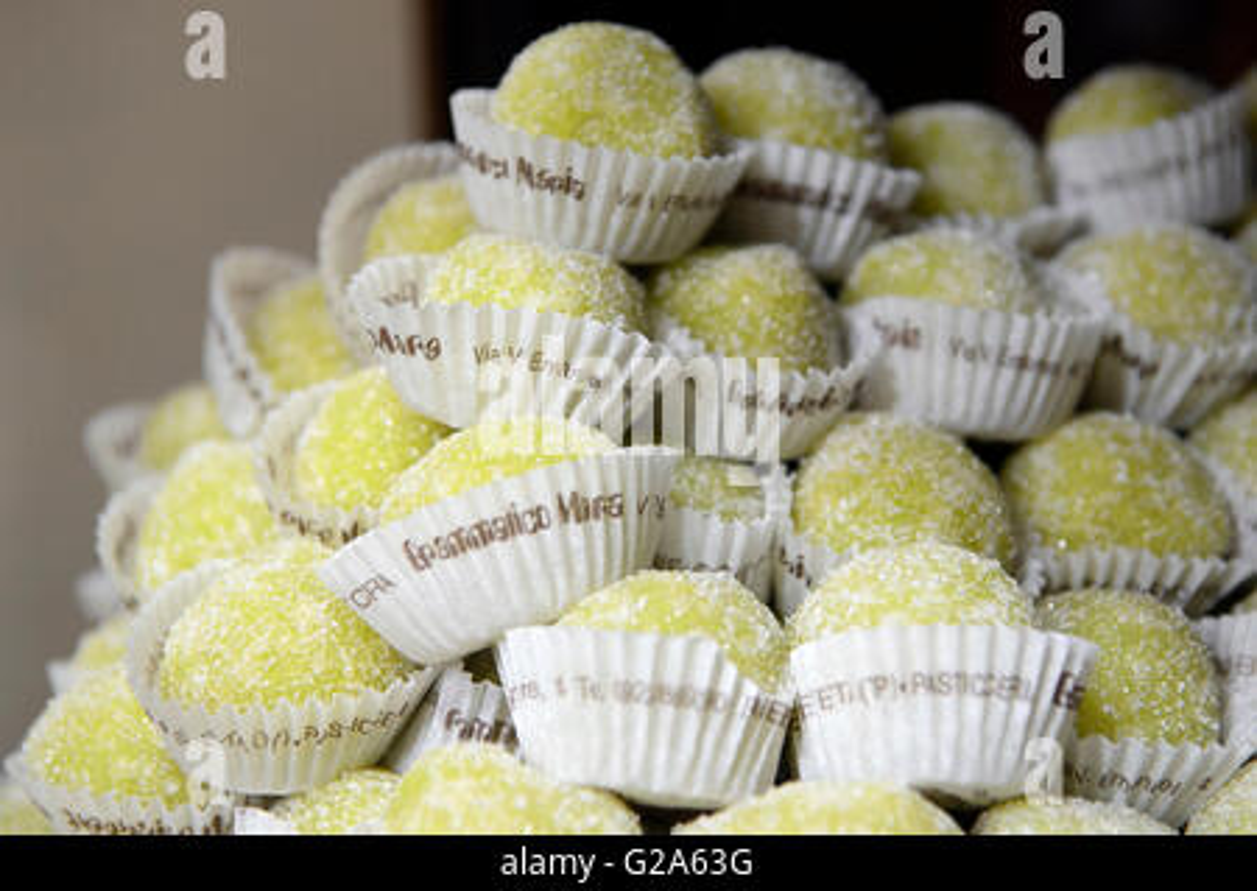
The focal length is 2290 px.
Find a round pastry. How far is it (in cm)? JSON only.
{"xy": [828, 811], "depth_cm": 29.3}
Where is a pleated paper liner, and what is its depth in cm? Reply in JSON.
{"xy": [506, 554], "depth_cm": 32.0}
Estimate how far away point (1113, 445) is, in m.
0.38
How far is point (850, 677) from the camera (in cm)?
30.7
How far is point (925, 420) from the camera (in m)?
0.38
